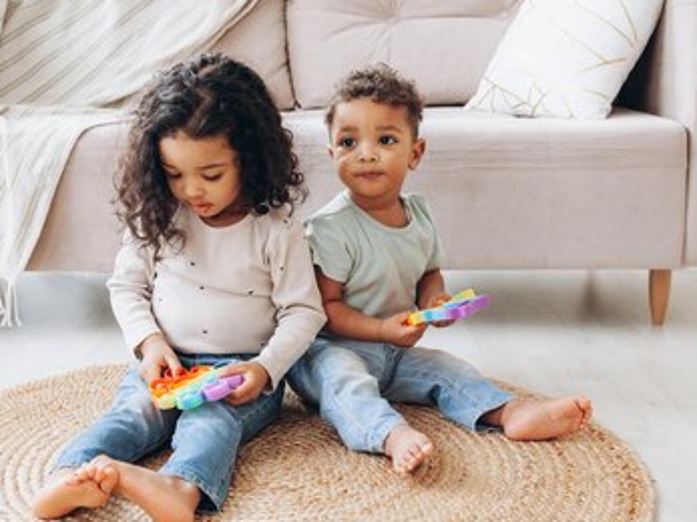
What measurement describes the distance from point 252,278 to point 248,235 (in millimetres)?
59

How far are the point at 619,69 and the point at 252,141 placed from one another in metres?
0.99

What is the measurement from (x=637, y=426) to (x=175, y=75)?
2.66 ft

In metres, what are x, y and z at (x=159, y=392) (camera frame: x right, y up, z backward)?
(-0.24, -0.17, -1.32)

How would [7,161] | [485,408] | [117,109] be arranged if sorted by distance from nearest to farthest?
[485,408], [7,161], [117,109]

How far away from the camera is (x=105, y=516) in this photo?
1.18m

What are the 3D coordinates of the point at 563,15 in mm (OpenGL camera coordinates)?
(444, 510, -2216)

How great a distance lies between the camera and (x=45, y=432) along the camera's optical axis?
1441 millimetres

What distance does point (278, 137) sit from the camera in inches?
56.6

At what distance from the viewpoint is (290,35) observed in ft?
8.17

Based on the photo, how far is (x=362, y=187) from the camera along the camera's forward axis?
1.59 metres

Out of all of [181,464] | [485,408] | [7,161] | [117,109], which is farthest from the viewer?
[117,109]

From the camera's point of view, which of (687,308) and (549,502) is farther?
(687,308)

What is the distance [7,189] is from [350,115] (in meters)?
0.70

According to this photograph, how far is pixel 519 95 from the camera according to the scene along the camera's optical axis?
220cm

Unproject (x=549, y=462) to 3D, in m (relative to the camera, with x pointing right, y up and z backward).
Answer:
(0.26, -0.26, -1.35)

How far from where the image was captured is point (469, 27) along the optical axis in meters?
2.47

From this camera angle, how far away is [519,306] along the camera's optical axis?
2182 millimetres

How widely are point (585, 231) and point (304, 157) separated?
1.77 feet

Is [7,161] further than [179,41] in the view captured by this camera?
No

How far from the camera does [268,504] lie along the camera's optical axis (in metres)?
1.22

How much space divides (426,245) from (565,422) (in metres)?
0.37

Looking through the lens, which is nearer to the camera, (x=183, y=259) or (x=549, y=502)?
(x=549, y=502)
